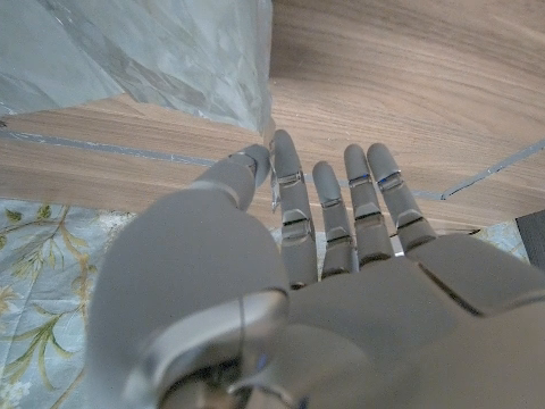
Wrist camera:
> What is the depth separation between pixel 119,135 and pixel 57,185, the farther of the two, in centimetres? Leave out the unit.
15.7
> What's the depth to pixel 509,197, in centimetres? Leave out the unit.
38.7
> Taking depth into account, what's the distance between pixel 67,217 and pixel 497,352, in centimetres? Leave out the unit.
69.5
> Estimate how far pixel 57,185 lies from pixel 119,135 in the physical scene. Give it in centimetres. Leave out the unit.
25.2
